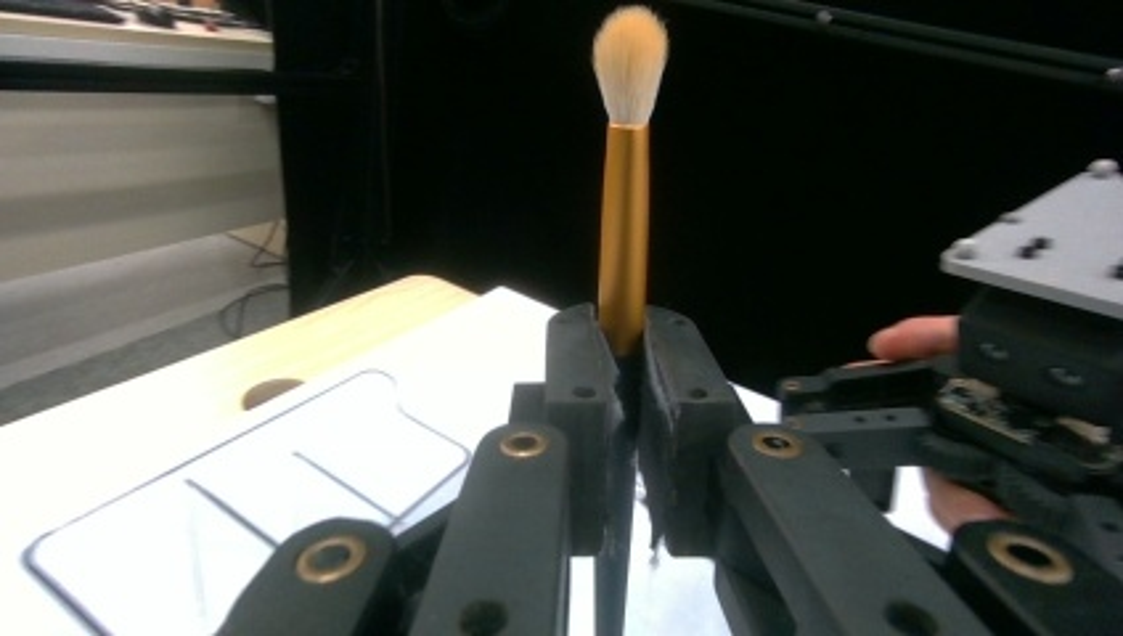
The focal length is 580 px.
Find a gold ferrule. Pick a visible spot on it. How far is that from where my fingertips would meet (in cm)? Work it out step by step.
Where the fingertips would meet: pixel (611, 356), depth ~ 11.4 cm
Gold ferrule: pixel (621, 290), depth ~ 9.7 cm
Ahead = object depth - fingertip depth = 9.7 - 11.4 = -1.7 cm
Right of the fingertips ~ 0.0 cm
Down from the fingertips ~ -1.2 cm
Straight-line distance = sqrt(ahead**2 + right**2 + down**2) = sqrt((-1.7)**2 + 0.0**2 + (-1.2)**2) = 2.1 cm
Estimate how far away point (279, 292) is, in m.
1.890
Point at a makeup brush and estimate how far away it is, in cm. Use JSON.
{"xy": [626, 99], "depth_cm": 8.9}
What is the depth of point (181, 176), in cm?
141.2
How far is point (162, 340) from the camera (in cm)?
155.4
